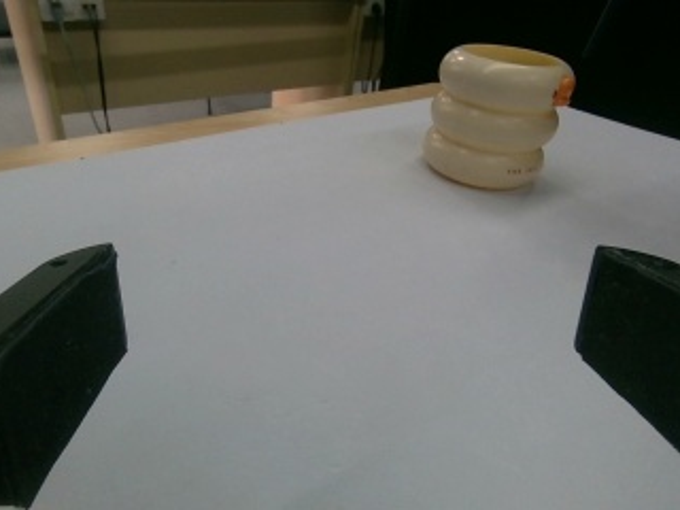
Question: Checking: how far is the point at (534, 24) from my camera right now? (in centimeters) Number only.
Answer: 114.7

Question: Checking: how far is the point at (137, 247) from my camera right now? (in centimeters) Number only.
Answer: 27.7

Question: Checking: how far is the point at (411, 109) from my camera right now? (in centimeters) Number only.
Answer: 56.9

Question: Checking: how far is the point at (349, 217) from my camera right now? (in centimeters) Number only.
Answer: 33.9

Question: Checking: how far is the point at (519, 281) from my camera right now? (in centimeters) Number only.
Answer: 29.8

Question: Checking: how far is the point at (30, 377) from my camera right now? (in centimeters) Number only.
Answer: 6.1

